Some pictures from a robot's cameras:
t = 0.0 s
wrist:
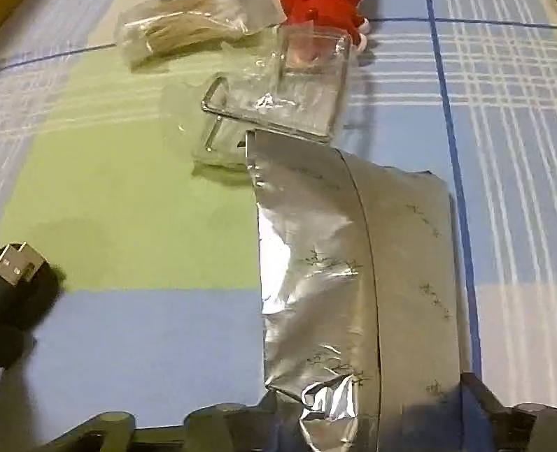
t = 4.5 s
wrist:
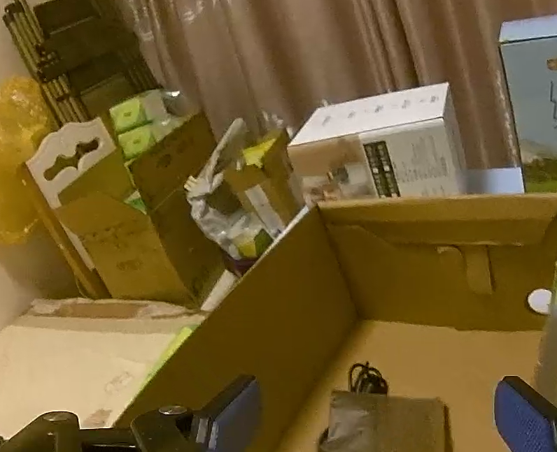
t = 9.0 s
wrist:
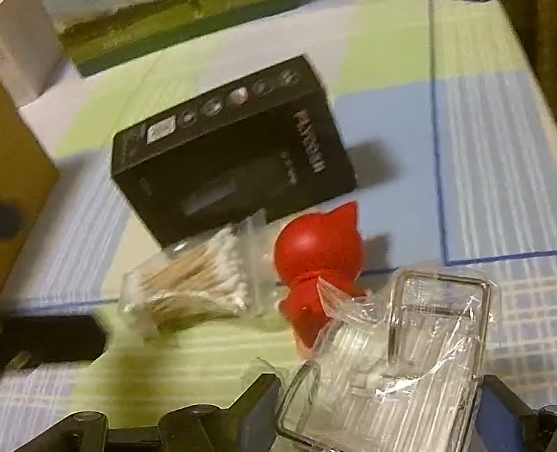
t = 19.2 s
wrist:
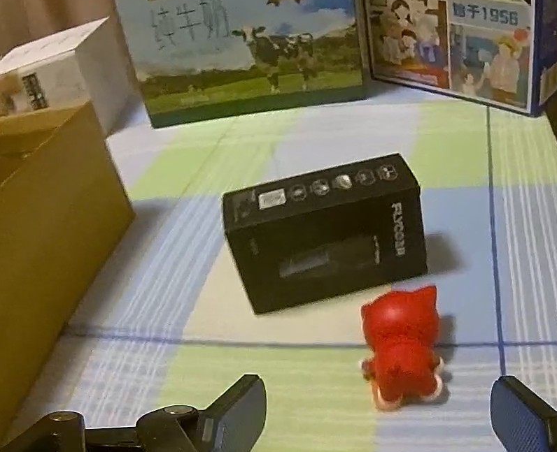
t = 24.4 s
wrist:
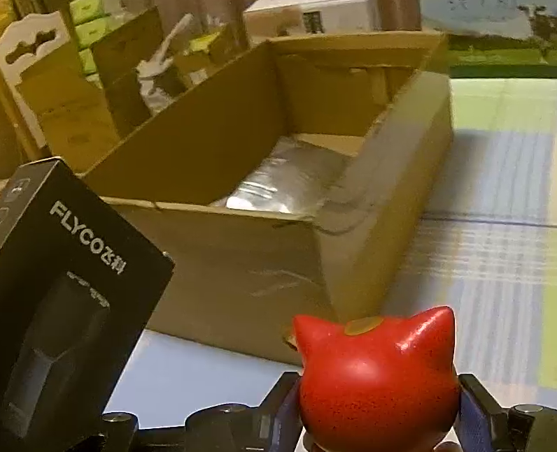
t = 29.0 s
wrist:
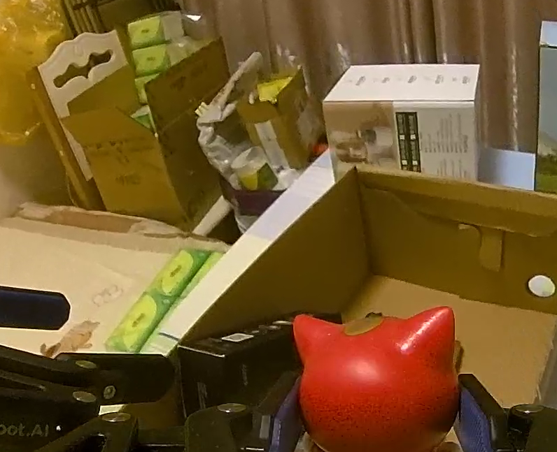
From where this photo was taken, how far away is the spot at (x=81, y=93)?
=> ~125.8 centimeters
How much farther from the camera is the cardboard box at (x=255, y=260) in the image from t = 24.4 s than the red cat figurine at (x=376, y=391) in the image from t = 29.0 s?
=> 18.8 centimeters
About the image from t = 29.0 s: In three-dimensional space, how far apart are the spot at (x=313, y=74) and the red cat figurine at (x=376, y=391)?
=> ~169.6 centimeters
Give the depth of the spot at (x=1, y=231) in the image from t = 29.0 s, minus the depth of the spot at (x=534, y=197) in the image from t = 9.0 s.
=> 122.5 centimeters
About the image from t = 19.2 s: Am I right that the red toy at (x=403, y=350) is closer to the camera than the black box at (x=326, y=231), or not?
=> yep
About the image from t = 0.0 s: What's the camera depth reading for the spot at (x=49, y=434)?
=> ~17.6 centimeters
